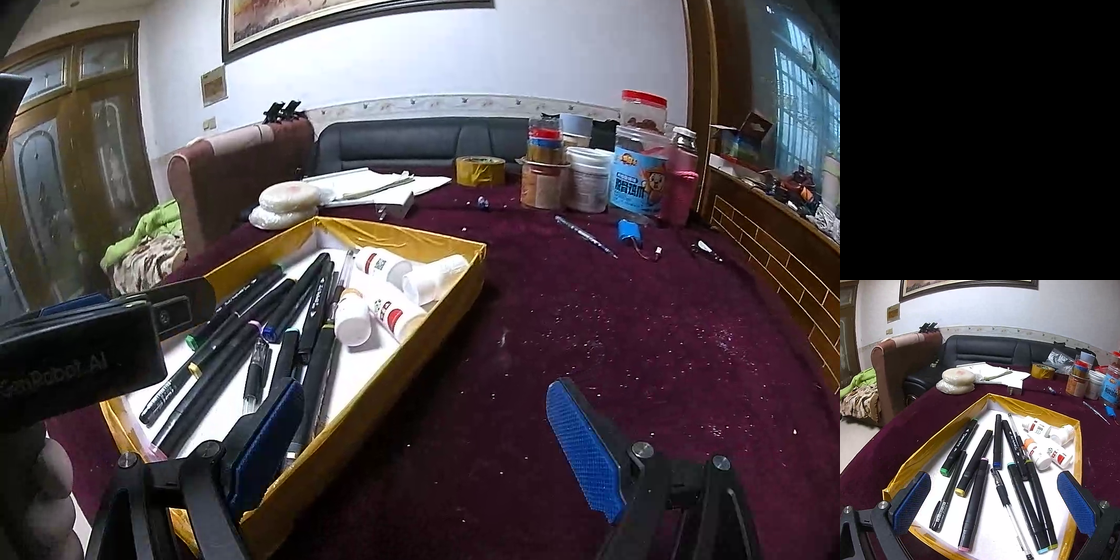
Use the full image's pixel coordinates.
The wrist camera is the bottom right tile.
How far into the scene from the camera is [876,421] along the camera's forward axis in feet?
4.332

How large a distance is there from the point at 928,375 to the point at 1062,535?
4.725ft

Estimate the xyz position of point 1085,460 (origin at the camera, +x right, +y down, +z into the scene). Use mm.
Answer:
(207, 78, 236)

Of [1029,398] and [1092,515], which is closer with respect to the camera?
[1092,515]

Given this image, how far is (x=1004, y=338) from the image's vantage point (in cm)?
146.5

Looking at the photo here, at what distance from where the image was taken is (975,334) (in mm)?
1629

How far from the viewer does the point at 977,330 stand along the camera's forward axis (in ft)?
5.247

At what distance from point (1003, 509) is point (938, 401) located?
12.92 inches

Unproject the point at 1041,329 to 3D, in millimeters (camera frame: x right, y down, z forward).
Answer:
(670, -1055, 1395)

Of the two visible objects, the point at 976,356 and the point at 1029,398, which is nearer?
the point at 1029,398

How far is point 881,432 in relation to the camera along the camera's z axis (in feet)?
0.955

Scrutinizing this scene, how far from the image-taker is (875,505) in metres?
0.156

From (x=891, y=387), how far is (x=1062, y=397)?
4.224ft

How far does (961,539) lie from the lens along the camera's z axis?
129mm

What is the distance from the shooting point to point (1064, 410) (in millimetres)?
390

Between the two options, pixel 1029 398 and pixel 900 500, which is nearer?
pixel 900 500

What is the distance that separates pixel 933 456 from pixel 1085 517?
226mm
